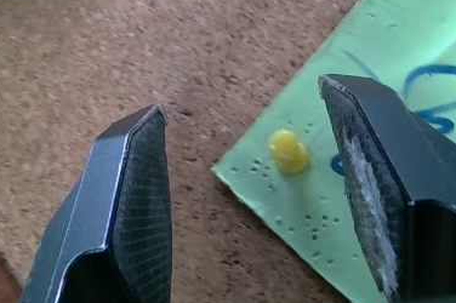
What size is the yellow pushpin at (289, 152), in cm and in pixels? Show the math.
Actual size ≈ 1.1 cm
Edge pixels: (278, 130), (299, 172)
Size in the image = √((299 − 278)² + (172 − 130)²) = 47 px
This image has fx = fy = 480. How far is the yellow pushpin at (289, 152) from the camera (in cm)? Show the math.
Distance = focal length × actual size / size in the image = 480 × 1.1 / 47 = 11.2 cm
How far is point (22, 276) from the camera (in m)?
0.11
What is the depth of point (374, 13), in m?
0.12
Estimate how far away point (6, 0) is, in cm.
15.6
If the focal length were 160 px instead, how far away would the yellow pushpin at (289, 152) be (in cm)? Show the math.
Distance = focal length × actual size / size in the image = 160 × 1.1 / 47 = 3.7 cm
